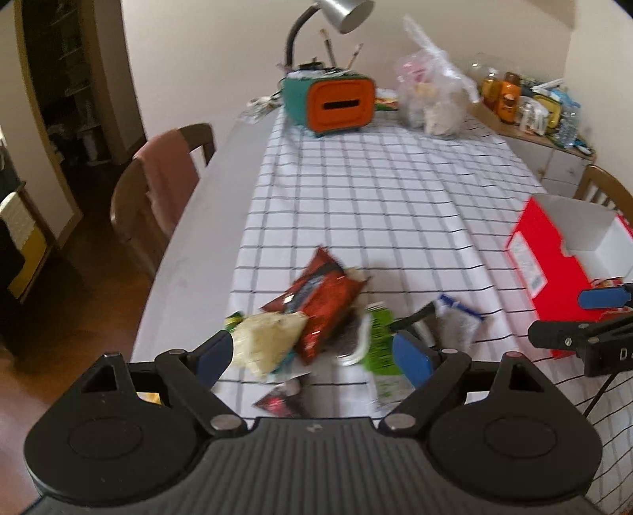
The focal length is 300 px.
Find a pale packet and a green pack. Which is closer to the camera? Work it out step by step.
Pale packet: at (265, 341), depth ≈ 26.0 cm
Green pack: at (378, 337), depth ≈ 29.5 cm
Depths: 26.0 < 29.5
Answer: pale packet
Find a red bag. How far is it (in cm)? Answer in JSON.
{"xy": [321, 301], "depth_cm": 29.4}
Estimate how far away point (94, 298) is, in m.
1.24
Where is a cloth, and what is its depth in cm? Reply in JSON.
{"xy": [376, 206], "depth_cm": 47.7}
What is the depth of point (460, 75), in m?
0.51
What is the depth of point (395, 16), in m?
0.74
